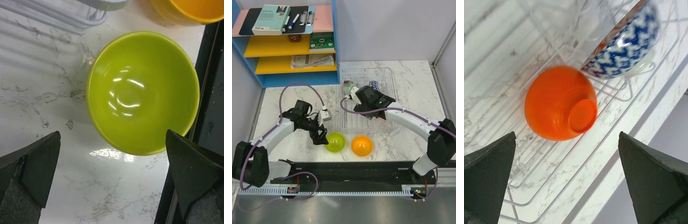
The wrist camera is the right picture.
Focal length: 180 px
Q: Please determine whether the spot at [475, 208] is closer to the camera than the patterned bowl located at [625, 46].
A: Yep.
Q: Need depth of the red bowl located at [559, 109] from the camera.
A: 22 centimetres.
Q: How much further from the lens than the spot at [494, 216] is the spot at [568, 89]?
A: 12 centimetres.
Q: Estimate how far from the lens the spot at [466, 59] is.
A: 20 centimetres.
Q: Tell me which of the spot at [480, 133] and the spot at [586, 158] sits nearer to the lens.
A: The spot at [480, 133].
